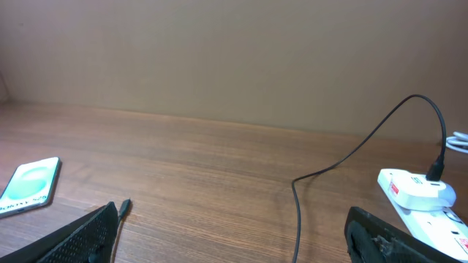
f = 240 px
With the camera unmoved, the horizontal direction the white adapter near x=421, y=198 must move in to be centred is left.
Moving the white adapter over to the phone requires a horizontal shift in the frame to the left.
